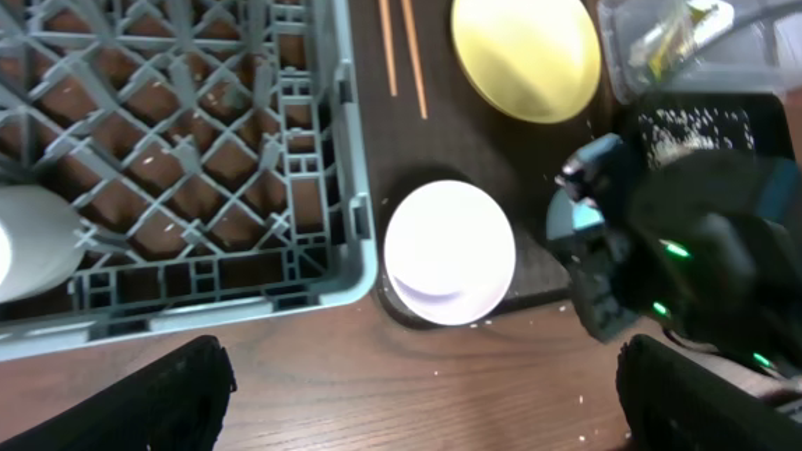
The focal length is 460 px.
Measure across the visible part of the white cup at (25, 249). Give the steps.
True size: about 6.8 cm
Endpoints: (25, 186), (25, 296)
Size in the image = 296 - 186 = 110 px
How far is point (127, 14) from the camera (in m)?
0.341
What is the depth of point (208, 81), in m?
0.356
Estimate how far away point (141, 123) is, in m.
0.337
